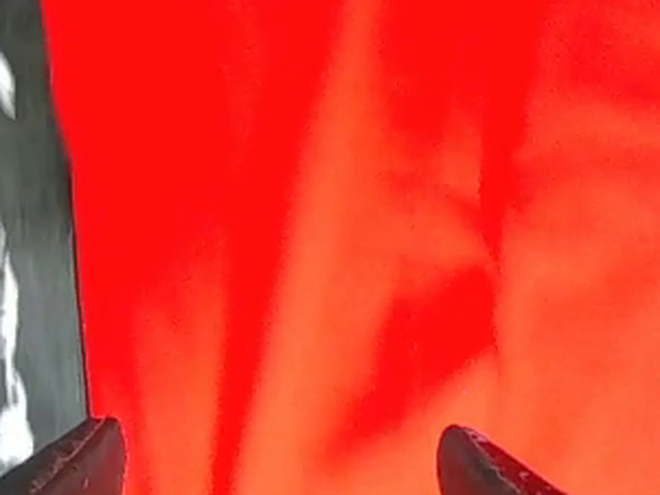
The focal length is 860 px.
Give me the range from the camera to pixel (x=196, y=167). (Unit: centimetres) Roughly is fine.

Around 22 centimetres.

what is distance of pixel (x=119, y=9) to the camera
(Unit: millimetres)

Its depth is about 207 millimetres.

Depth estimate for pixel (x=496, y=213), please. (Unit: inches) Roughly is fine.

10 inches, roughly.

